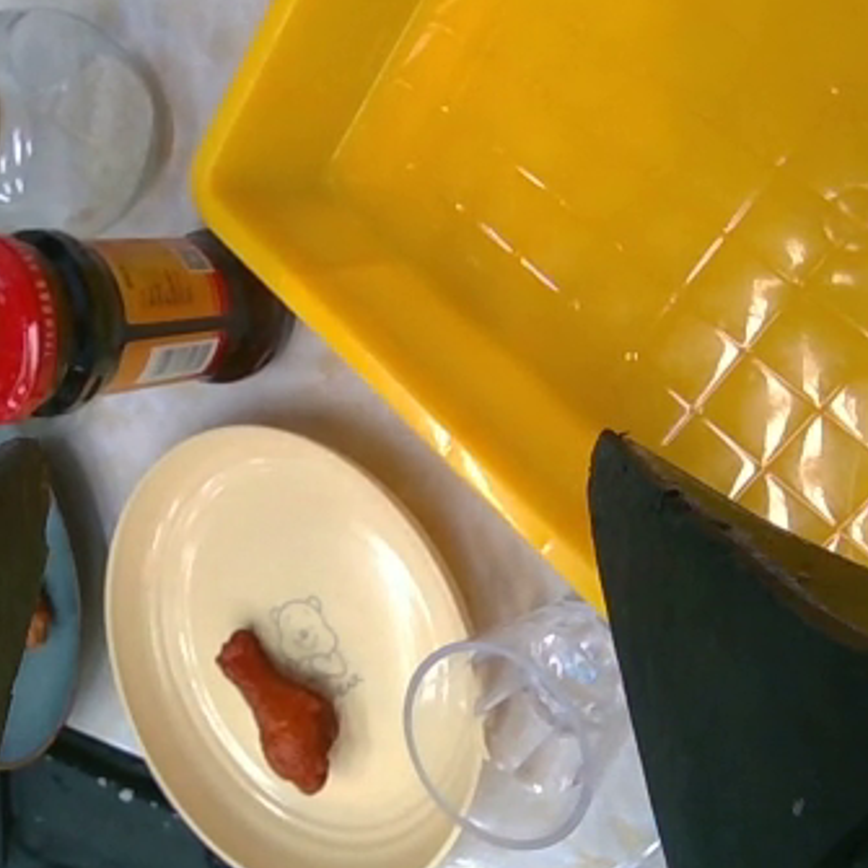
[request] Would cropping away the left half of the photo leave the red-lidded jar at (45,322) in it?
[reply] No.
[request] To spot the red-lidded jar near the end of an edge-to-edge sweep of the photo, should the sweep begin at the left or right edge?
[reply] Right.
